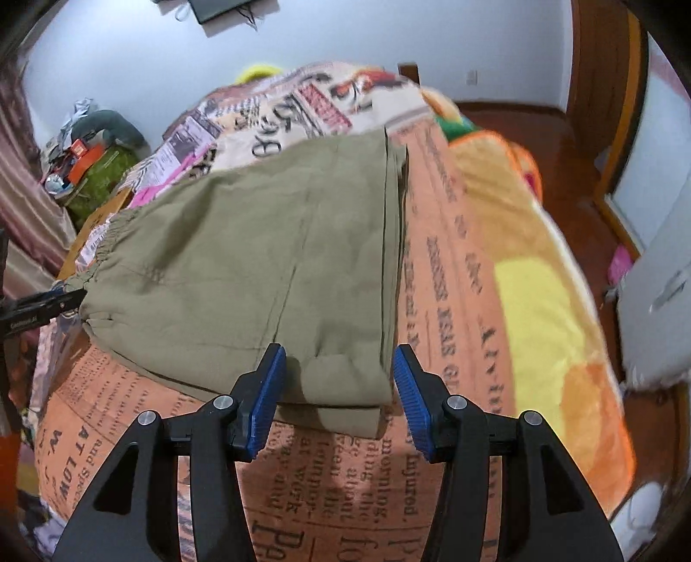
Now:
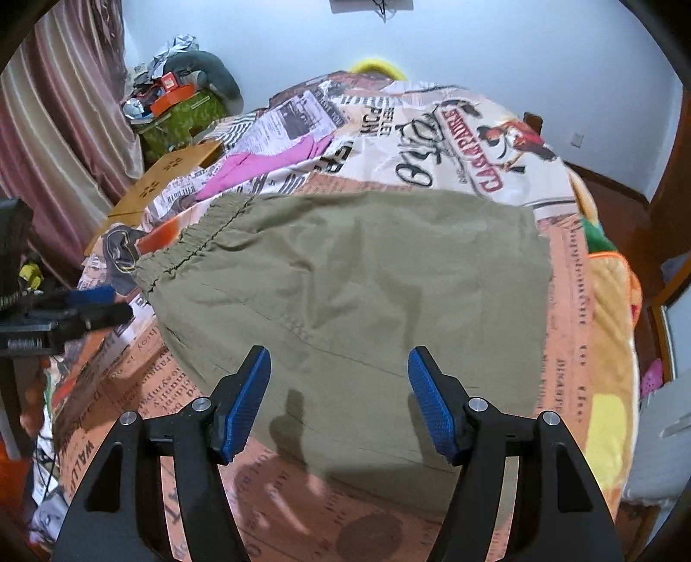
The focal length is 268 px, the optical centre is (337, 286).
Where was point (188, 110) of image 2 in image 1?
[101, 170]
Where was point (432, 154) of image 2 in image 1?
[282, 125]
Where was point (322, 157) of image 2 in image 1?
[194, 165]
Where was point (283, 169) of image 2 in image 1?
[166, 187]
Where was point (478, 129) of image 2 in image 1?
[330, 90]
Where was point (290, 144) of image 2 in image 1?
[178, 166]
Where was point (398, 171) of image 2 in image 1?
[254, 151]
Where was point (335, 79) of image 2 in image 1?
[211, 98]
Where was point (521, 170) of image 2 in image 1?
[370, 106]
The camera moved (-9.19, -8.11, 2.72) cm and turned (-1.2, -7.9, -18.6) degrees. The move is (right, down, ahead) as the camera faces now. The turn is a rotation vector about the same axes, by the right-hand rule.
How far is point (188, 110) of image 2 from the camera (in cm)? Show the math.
Match in image 1: (101, 170)
Lens distortion: too large to triangulate
Estimated depth: about 110.6 cm
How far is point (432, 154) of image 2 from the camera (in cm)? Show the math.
Match in image 1: (282, 125)
Lens distortion: too large to triangulate
Estimated depth: about 35.0 cm
